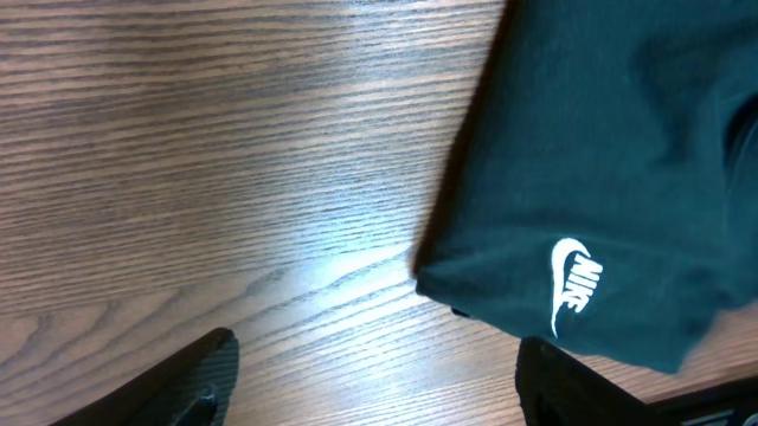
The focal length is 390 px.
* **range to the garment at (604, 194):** 18.6 cm
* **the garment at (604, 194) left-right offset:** 11.0 cm to the right
